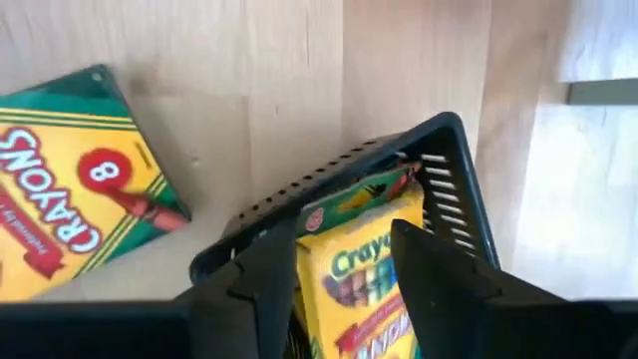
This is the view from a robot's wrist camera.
Q: I'm teleoperating. How do I nudge the gripper in its own frame to get to the yellow-and-green crayon box @ 369,269?
(A) 1 centimeter to the right, 3 centimeters up, 2 centimeters forward (B) 1 centimeter to the right, 3 centimeters down, 2 centimeters forward
A: (B) 1 centimeter to the right, 3 centimeters down, 2 centimeters forward
Q: how much do we shift the wrist sideways to center the fingers on the black basket @ 438,150
(A) 4 centimeters to the left (B) 4 centimeters to the right
A: (B) 4 centimeters to the right
Q: Gripper-frame vertical error to the black basket @ 438,150? I need it in centimetres. A rough figure will do.
A: 2 centimeters up
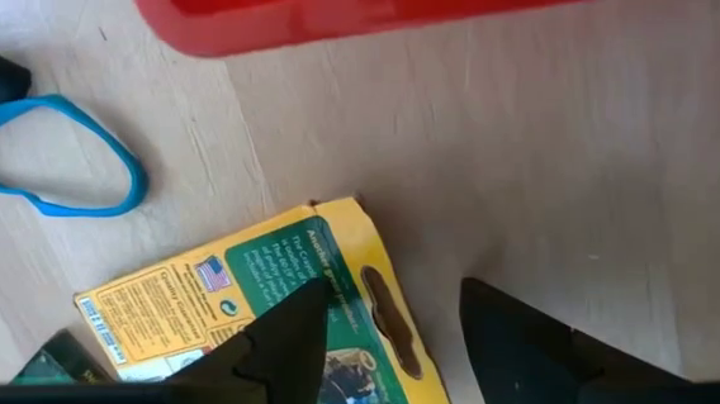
Q: I'm teleoperating. How do I nudge the gripper in its own frame to get to the yellow cardboard crayon box @ 264,269?
(A) 4 centimeters to the left, 0 centimeters up, 1 centimeter forward (B) 4 centimeters to the right, 0 centimeters up, 1 centimeter forward
A: (A) 4 centimeters to the left, 0 centimeters up, 1 centimeter forward
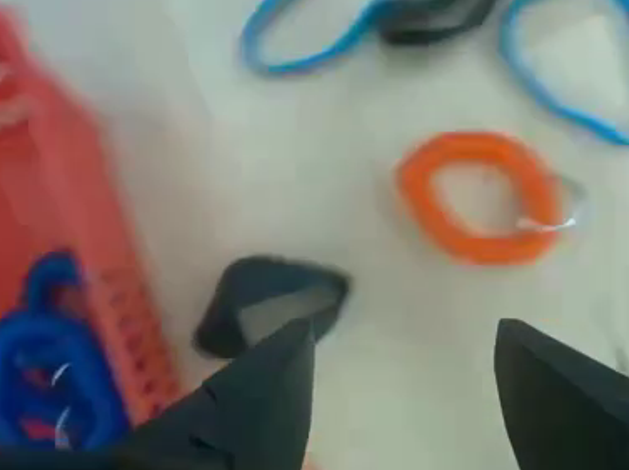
Q: I'm teleoperating. How do I nudge the gripper in its own frame to get to the orange coil @ 484,195?
(A) 4 centimeters to the left, 1 centimeter up, 9 centimeters forward (B) 4 centimeters to the right, 1 centimeter up, 9 centimeters forward
A: (B) 4 centimeters to the right, 1 centimeter up, 9 centimeters forward
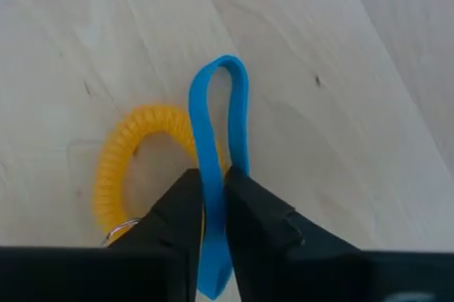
Q: I'm teleoperating. How do I nudge the gripper in its own frame to get to the yellow coil @ 124,160?
(A) 3 centimeters to the left, 1 centimeter up, 0 centimeters forward (B) 3 centimeters to the right, 1 centimeter up, 0 centimeters forward
A: (A) 3 centimeters to the left, 1 centimeter up, 0 centimeters forward
